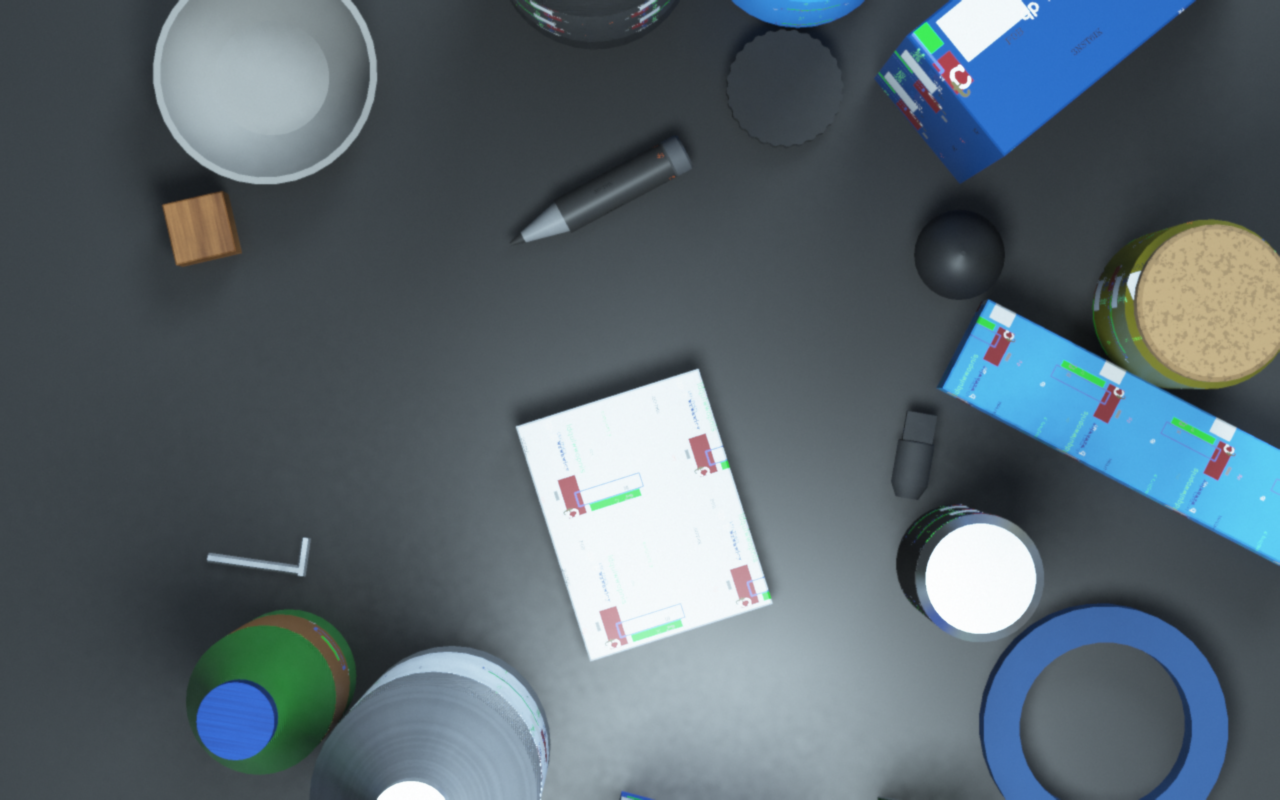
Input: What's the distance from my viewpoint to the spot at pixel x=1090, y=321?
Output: Approx. 1.75 m
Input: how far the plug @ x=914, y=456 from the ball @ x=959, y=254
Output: Approx. 0.09 m
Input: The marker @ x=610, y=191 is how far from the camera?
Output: Approx. 1.73 m
